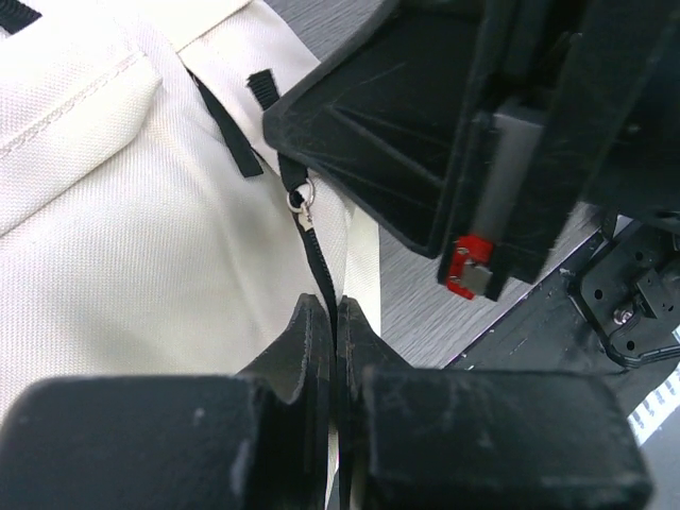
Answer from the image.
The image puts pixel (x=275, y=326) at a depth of 0.180 m.
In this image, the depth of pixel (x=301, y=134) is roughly 0.136 m.
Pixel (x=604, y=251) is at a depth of 0.261 m.
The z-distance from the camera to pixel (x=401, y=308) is 0.231 m.
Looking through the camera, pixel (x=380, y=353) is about 0.094 m away.
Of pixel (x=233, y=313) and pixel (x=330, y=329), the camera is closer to pixel (x=330, y=329).
